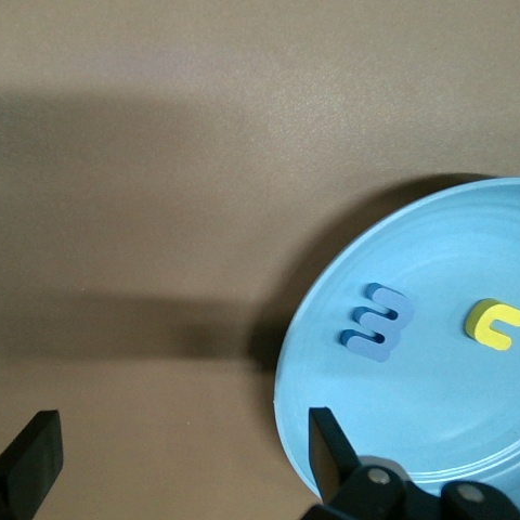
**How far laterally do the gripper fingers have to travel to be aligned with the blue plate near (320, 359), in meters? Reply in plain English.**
In the left-right direction, the blue plate near (320, 359) is displaced from the claw by 0.066 meters to the right.

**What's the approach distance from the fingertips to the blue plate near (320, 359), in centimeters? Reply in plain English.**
Only counting the approach direction, the blue plate near (320, 359) is forward of the fingertip plane by 5.2 centimeters.

